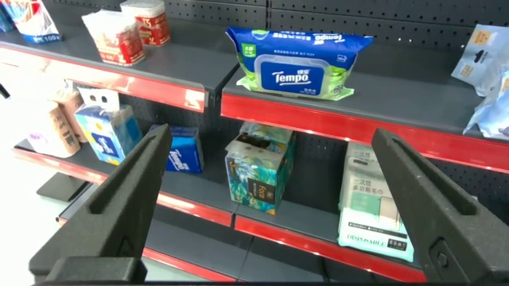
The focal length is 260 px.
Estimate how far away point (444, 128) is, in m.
0.36
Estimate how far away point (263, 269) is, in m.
0.89
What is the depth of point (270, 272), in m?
0.89
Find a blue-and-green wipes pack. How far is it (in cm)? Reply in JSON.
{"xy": [298, 67], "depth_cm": 37.1}
